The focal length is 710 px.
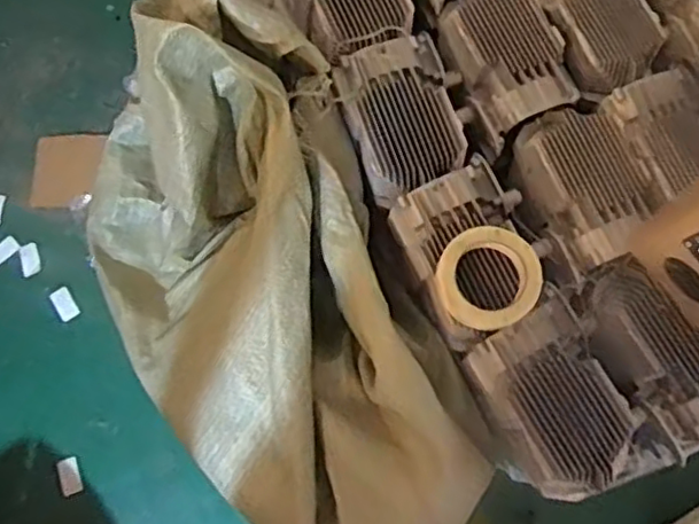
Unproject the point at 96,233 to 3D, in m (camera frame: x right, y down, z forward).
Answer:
(-0.356, -0.042, 1.019)

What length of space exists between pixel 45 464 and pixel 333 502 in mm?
768

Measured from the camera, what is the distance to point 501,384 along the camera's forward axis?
787 mm

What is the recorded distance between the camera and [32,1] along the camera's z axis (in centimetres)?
156.6

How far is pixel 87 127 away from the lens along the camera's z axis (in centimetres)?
153.7

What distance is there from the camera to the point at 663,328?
0.787 metres

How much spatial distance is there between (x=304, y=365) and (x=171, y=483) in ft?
2.216

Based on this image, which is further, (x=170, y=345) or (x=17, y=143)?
(x=17, y=143)

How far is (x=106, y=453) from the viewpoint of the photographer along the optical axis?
1344mm

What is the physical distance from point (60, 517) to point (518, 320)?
3.242 feet

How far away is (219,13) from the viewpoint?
83.3 cm

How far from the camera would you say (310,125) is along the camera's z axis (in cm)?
84.5

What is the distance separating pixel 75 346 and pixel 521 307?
0.937m

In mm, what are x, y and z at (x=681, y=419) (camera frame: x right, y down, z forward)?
(377, 178, 790)

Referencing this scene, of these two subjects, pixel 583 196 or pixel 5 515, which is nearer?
pixel 583 196

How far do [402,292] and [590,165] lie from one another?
0.280 metres

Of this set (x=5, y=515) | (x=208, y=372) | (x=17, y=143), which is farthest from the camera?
(x=17, y=143)

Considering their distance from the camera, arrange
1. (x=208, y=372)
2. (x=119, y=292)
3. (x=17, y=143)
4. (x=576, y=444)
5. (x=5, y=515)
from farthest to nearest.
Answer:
(x=17, y=143), (x=5, y=515), (x=119, y=292), (x=208, y=372), (x=576, y=444)

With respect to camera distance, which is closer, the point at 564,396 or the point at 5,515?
the point at 564,396

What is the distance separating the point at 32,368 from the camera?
1.374 m

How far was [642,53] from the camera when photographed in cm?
87.6

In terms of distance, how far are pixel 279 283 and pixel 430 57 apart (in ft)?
1.154

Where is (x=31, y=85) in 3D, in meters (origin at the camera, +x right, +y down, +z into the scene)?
(-0.661, -0.371, 1.497)
